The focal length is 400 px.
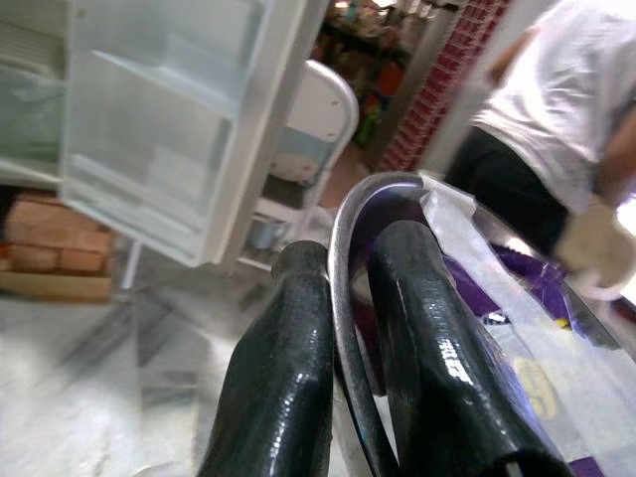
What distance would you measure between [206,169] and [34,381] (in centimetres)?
56.2

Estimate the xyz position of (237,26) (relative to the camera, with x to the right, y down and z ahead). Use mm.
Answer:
(-132, -348, 670)

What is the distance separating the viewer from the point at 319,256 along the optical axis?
0.089 m

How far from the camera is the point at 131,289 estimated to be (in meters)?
1.075

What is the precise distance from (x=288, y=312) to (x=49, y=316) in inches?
42.12

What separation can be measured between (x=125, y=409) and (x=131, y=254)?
0.408 meters

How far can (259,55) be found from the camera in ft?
2.097

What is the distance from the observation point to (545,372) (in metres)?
0.104

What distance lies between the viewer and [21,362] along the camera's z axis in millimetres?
834

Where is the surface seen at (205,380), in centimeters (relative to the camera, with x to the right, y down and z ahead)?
(-26.4, 35.1, 95.4)

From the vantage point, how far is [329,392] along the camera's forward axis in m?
0.057

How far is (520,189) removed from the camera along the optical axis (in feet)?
2.985

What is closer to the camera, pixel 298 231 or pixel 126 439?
pixel 126 439

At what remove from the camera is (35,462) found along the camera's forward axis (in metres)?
0.728

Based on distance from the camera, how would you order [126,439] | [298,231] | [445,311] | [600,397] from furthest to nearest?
[298,231] > [126,439] > [600,397] > [445,311]

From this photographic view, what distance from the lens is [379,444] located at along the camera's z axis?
0.204 ft

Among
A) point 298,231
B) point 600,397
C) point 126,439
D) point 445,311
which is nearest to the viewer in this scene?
point 445,311

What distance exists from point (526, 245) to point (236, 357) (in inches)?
5.59

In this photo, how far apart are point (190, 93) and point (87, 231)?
488mm

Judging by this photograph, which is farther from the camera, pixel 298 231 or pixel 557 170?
pixel 298 231

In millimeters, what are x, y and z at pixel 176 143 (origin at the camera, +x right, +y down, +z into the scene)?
(-288, -185, 825)

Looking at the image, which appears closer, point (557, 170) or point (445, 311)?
point (445, 311)

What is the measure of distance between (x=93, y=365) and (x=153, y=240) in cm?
30.7
